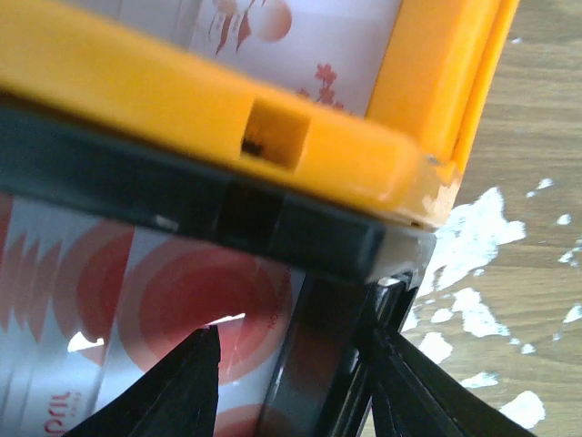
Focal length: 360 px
- depth of the spot at (61, 412): 12.4 cm.
- the spot at (359, 216) depth value: 6.0 cm.
- the spot at (430, 348) distance from lens: 14.1 cm.
- depth of the spot at (515, 172): 13.6 cm.
- camera-to-spot at (213, 16) distance: 11.8 cm.
- the spot at (552, 25) depth value: 12.9 cm.
- depth reading for the spot at (329, 356): 10.5 cm.
- dist the spot at (515, 172) to the spot at (552, 25): 5.4 cm.
